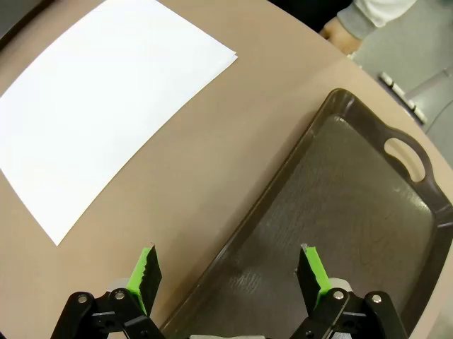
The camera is 254 mm above the table.
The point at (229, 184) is 0 mm above the table.
